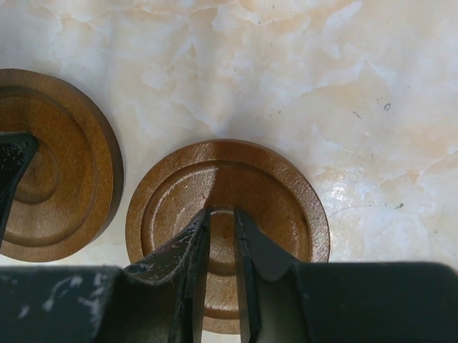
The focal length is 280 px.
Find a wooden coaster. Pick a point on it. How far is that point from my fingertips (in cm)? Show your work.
Where the fingertips would meet: pixel (221, 211), depth ≈ 14.9 cm
Wooden coaster: pixel (67, 196), depth ≈ 15.6 cm
Ahead = object depth - fingertip depth = 15.6 - 14.9 = 0.7 cm
Right of the fingertips ≈ -8.7 cm
Down from the fingertips ≈ -0.7 cm
Straight-line distance = √(ahead² + right² + down²) = √(0.7² + (-8.7)² + (-0.7)²) = 8.8 cm
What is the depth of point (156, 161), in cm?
15.5
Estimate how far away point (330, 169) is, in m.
0.144
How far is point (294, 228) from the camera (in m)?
0.145
